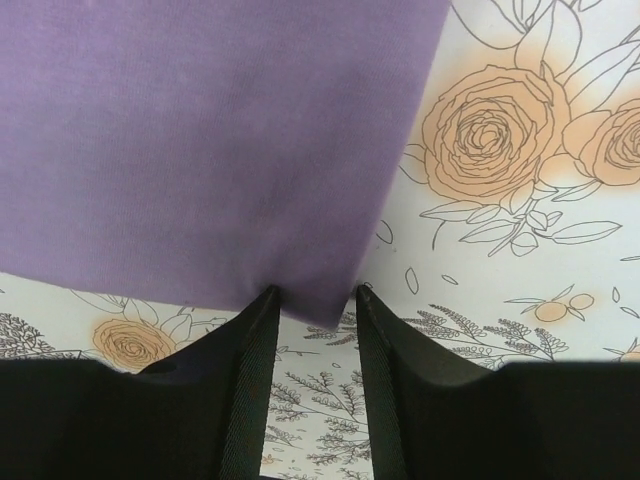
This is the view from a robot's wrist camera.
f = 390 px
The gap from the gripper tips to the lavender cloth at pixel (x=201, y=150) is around 2.6 in.
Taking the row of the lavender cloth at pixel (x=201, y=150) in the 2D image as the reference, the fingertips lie below it.
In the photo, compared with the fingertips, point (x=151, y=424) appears lower.
